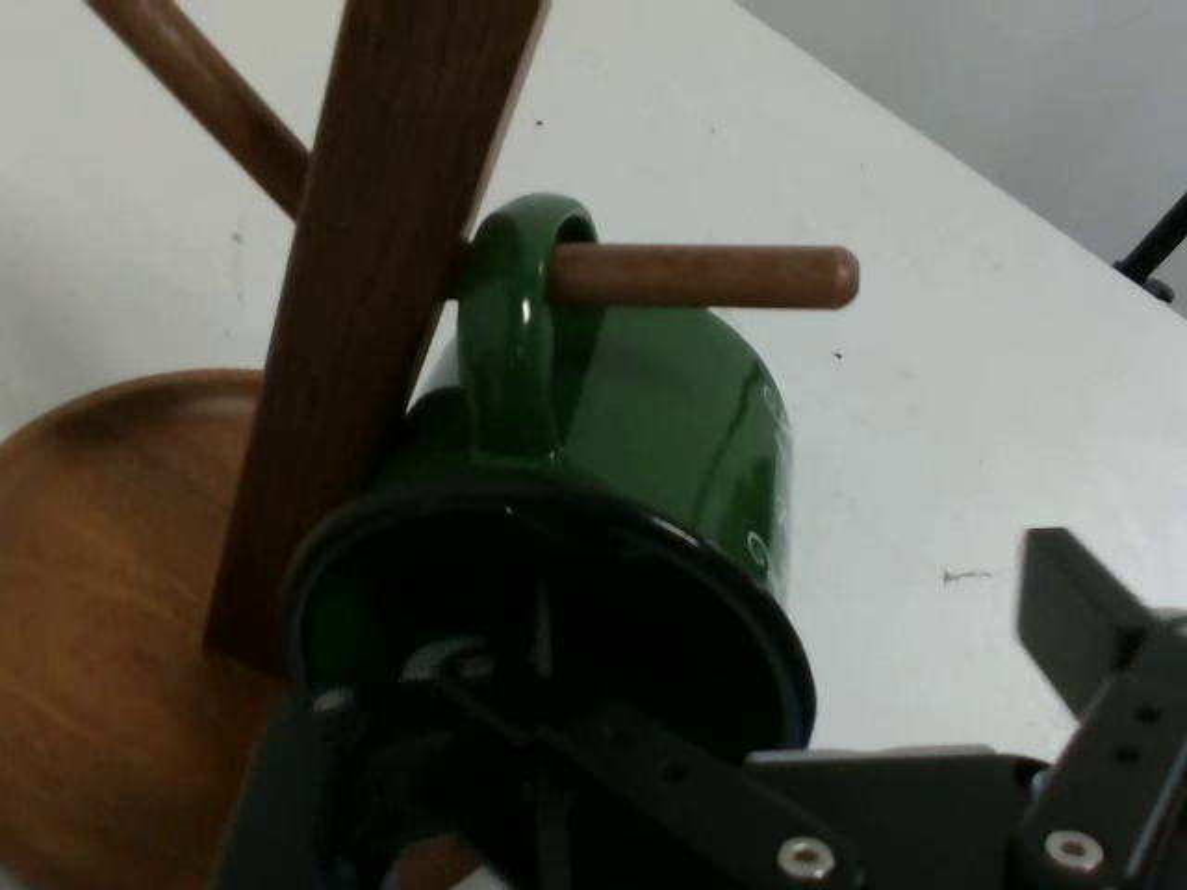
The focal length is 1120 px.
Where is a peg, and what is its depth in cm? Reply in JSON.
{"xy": [705, 277], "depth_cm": 16.1}
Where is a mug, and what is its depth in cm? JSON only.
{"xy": [651, 418], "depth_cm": 18.2}
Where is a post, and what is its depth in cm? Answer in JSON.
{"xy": [379, 316], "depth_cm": 17.0}
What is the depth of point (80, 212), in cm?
33.5
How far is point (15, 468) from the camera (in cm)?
25.2
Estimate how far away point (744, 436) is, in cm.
19.6
